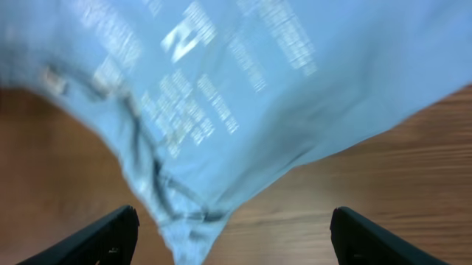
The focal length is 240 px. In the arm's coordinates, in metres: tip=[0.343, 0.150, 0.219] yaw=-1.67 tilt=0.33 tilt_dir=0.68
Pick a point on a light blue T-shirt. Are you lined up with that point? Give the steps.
Light blue T-shirt: at (226, 89)
Where the gripper would land: (276, 126)
Error right in the picture: about -0.067 m
Error up in the picture: about 0.046 m
Picture right, in the arm's axes = (cos(yaw), sin(yaw)) = (cos(-1.67), sin(-1.67)) = (-0.099, -0.995)
Picture up, in the arm's axes = (-sin(yaw), cos(yaw)) = (0.995, -0.099)
Move = error right * picture right + error up * picture up = -0.067 * (-0.099, -0.995) + 0.046 * (0.995, -0.099) = (0.052, 0.062) m
New position = tip + move = (0.343, 0.150) + (0.052, 0.062) = (0.395, 0.212) m
Distance to move = sqrt(0.052^2 + 0.062^2) = 0.081 m
Lined up (within 0.02 m)? 0.081 >= 0.02, so no
